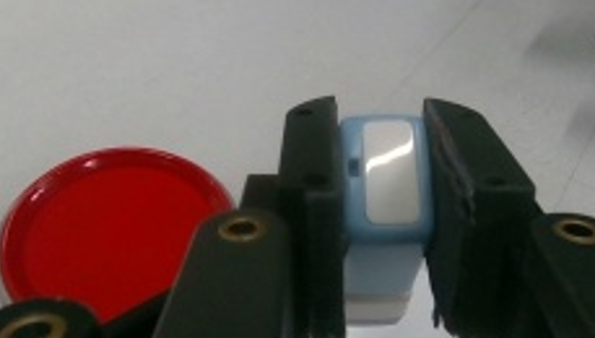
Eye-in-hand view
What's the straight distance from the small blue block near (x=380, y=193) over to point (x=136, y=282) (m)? Approx. 0.110 metres.
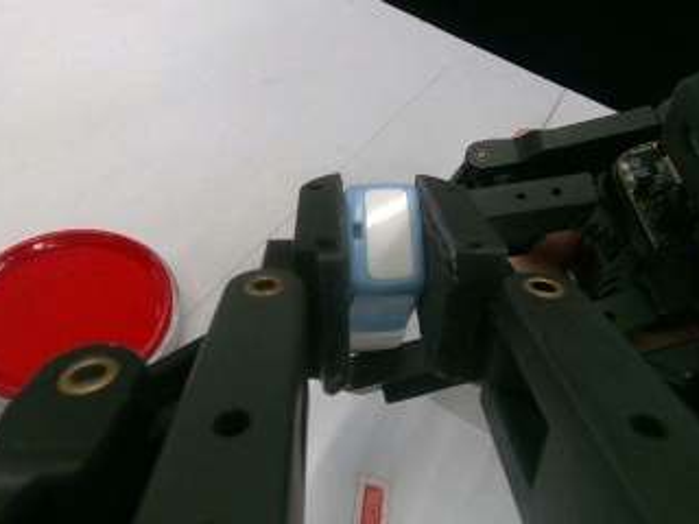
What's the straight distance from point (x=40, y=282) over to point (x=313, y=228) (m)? Approx. 0.148 metres.
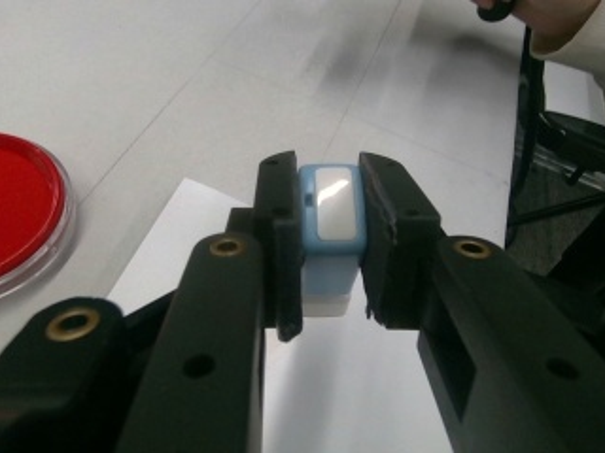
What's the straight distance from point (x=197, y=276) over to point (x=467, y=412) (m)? Approx. 0.050 metres.
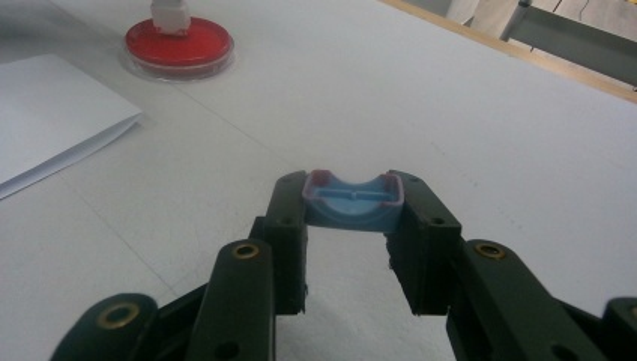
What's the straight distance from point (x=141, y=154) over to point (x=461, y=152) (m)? Approx. 0.203 metres.
